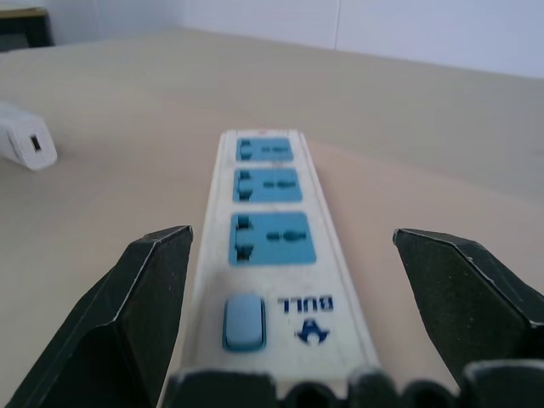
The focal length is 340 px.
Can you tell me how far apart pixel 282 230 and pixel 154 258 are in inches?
3.36

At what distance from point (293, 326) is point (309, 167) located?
11.8 centimetres

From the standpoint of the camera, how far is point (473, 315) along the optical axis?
69 millimetres

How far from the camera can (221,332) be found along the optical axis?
0.10m

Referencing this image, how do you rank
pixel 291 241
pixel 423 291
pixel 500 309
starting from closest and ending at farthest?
pixel 500 309, pixel 423 291, pixel 291 241

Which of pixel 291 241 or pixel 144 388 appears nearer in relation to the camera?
pixel 144 388

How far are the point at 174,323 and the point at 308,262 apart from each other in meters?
0.07

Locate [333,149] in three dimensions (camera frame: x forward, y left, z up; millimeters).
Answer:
(288, -57, 47)

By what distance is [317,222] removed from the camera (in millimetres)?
159

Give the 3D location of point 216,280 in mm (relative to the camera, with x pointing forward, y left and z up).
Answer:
(120, 18, -27)

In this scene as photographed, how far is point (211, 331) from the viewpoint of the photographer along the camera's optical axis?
102mm

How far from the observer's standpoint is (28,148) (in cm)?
24.0

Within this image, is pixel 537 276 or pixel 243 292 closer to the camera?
pixel 243 292

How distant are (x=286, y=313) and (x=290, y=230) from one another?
0.05 metres

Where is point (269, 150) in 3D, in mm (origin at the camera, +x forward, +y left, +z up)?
(224, -2, 36)

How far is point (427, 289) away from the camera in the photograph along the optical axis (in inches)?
3.42

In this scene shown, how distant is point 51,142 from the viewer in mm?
252

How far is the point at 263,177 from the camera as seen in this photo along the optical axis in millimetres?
193

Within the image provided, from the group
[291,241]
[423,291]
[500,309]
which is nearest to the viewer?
[500,309]

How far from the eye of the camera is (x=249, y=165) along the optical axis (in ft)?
0.67

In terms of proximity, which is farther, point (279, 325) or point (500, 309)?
point (279, 325)

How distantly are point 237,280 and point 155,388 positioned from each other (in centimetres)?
5.6

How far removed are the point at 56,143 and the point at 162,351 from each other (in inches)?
10.79
